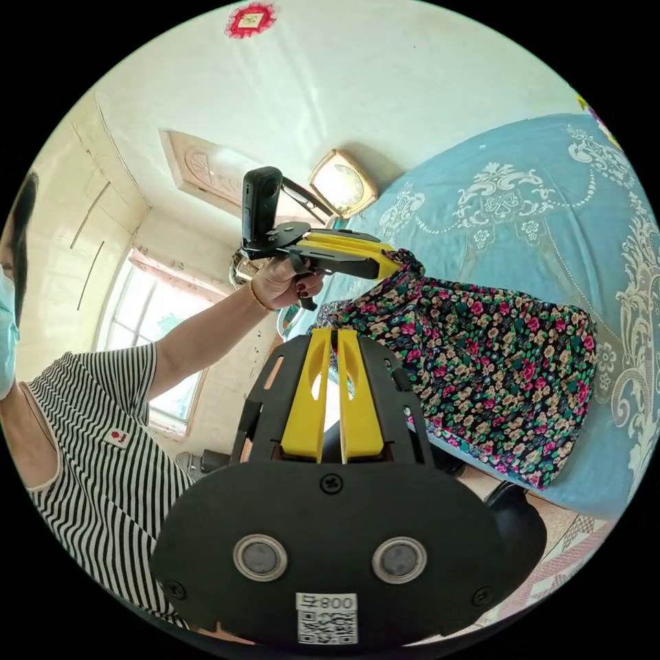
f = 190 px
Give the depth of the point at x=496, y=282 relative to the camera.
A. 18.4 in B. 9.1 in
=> B.
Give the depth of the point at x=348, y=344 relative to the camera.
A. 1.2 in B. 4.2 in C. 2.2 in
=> B.
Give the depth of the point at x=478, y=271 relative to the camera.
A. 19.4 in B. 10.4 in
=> B.
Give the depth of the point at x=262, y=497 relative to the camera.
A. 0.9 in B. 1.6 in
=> B.
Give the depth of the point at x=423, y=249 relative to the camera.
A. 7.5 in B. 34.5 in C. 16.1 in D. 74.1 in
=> C.
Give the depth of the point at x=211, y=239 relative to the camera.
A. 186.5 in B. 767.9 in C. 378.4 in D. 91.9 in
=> D.
